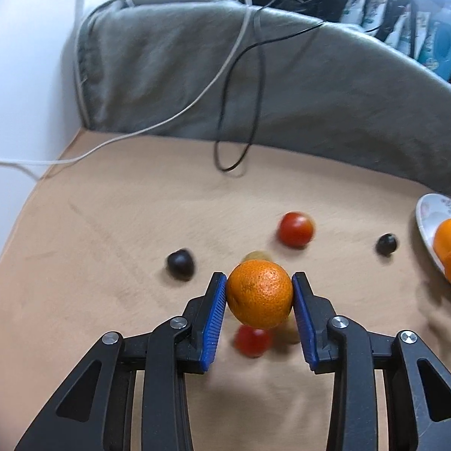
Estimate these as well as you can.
Query: Planning a pinch grasp on the red tomato near (296, 228): how wide is it?
Options: 0.4 in | 0.8 in | 0.6 in | 1.2 in
Result: 1.2 in
Query: Which one is deeper in the image, the red tomato near (296, 228) or the grey blanket near (342, 96)?
Options: the red tomato | the grey blanket
Result: the grey blanket
Query: What is the direct line distance between the grey blanket near (342, 96) and the small dark fruit near (180, 263)?
Options: 10.4 in | 18.5 in
Result: 10.4 in
